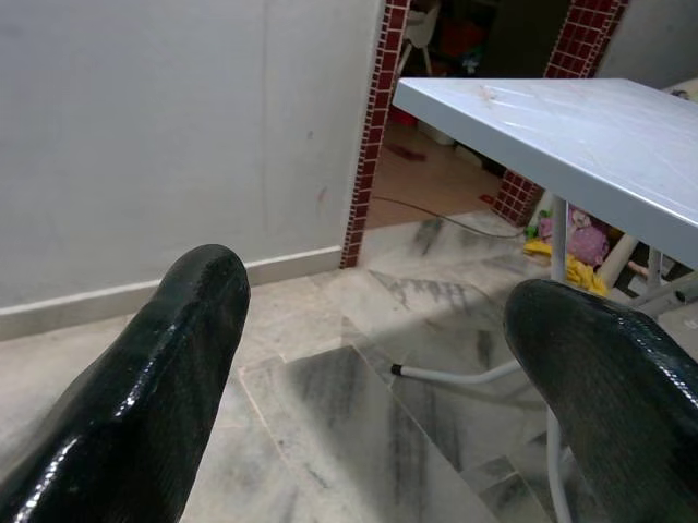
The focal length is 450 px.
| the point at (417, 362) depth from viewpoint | 1203 mm. |
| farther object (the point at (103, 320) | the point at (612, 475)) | The point at (103, 320). |
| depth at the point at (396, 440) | 1002 mm. |
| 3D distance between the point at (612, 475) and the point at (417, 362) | 1167 mm. |
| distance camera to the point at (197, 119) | 1018 mm. |
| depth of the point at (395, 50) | 1142 mm. |
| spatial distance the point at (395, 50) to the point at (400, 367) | 815 mm. |
